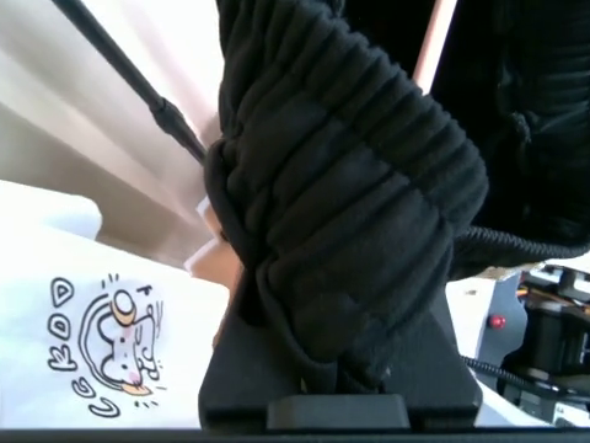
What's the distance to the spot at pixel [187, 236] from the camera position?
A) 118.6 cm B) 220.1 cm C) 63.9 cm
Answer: A) 118.6 cm
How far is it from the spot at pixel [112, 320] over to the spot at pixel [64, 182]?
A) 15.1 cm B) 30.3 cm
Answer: B) 30.3 cm
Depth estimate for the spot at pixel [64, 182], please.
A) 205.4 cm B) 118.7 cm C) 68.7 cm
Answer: C) 68.7 cm
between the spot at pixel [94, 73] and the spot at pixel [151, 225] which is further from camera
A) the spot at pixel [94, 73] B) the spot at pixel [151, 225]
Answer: B) the spot at pixel [151, 225]
